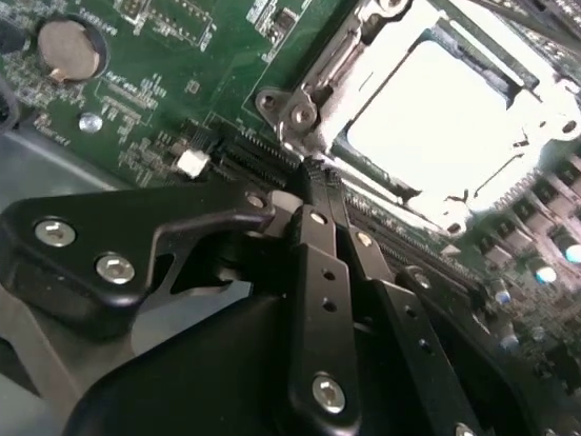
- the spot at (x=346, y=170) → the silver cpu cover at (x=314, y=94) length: 3.3 centimetres.
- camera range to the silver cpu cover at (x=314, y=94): 14.4 centimetres.
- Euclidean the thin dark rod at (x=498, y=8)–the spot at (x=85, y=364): 14.7 centimetres.
